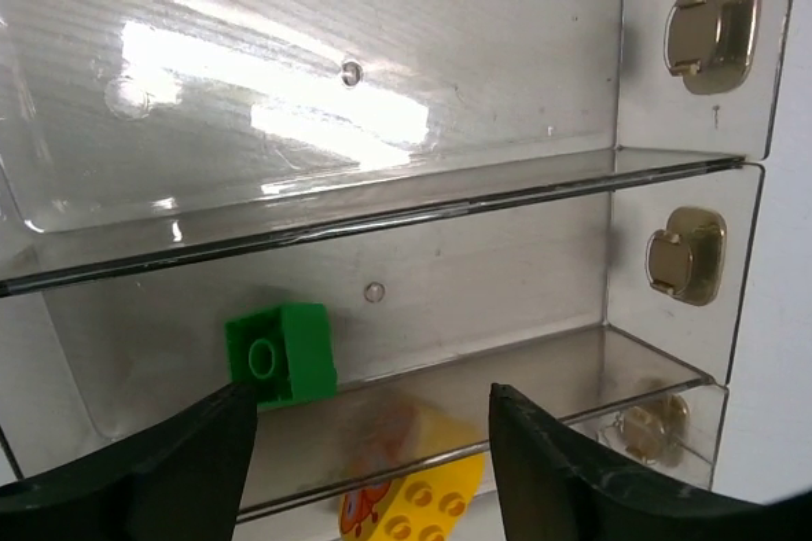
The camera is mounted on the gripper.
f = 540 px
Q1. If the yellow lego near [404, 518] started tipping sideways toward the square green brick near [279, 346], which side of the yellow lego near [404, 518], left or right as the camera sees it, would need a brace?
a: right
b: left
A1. b

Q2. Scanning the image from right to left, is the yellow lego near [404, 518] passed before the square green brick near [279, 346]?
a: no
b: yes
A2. b

